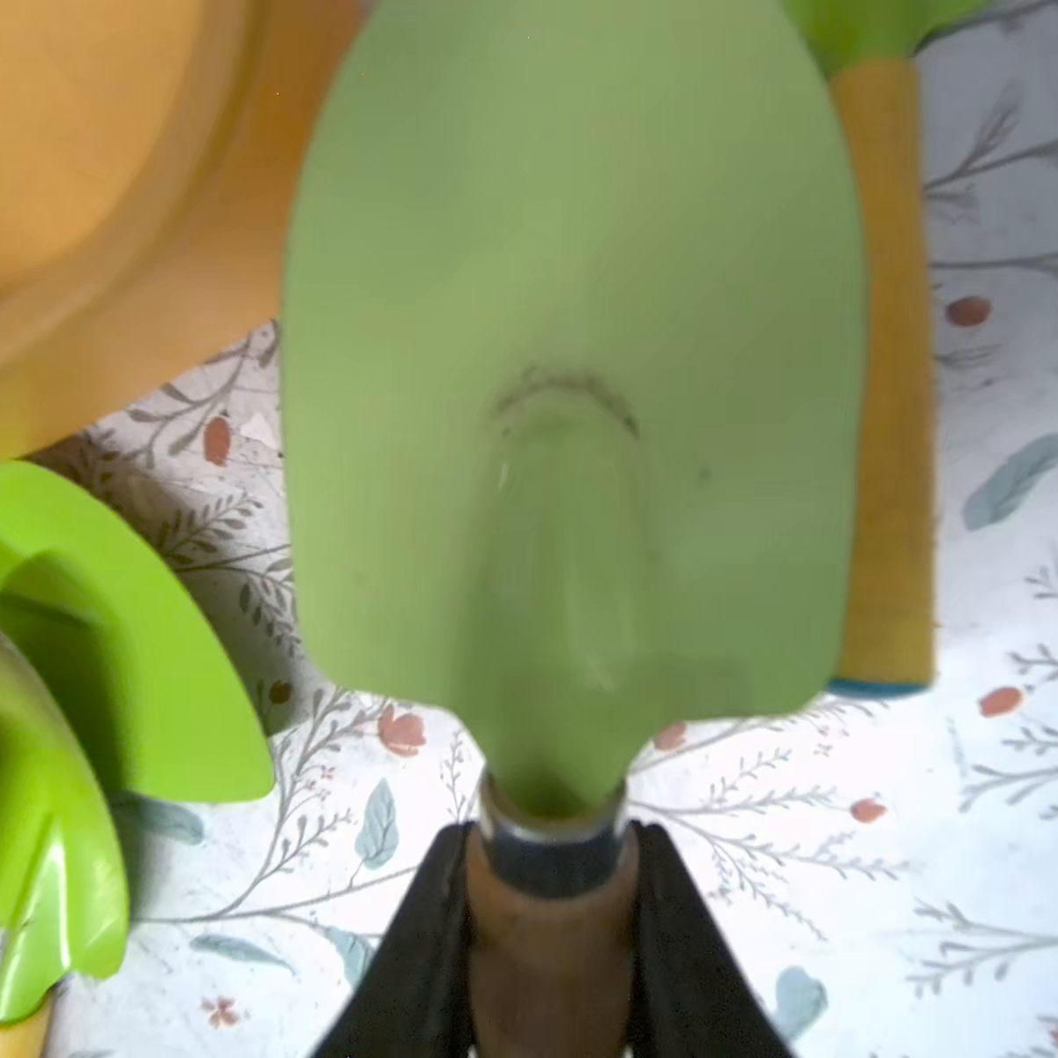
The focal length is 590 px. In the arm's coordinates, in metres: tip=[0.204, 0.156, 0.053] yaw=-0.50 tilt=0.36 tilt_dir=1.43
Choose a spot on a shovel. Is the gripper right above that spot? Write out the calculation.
Shovel: at (40, 563)
Where the gripper would land: (588, 713)
Error right in the picture ≈ -0.141 m
Error up in the picture ≈ 0.030 m
Picture right, in the arm's axes = (cos(yaw), sin(yaw)) = (cos(-0.50), sin(-0.50)) = (0.878, -0.479)
Picture up, in the arm's axes = (-sin(yaw), cos(yaw)) = (0.479, 0.878)
Move = error right × picture right + error up × picture up = -0.141 × (0.878, -0.479) + 0.030 × (0.479, 0.878) = (-0.109, 0.094) m
Target = tip + move = (0.204, 0.156) + (-0.109, 0.094) = (0.095, 0.250) m
Length of the move = √((-0.109)² + 0.094²) = 0.144 m
Lined up (within 0.02 m)? 0.144 ≥ 0.02, so no
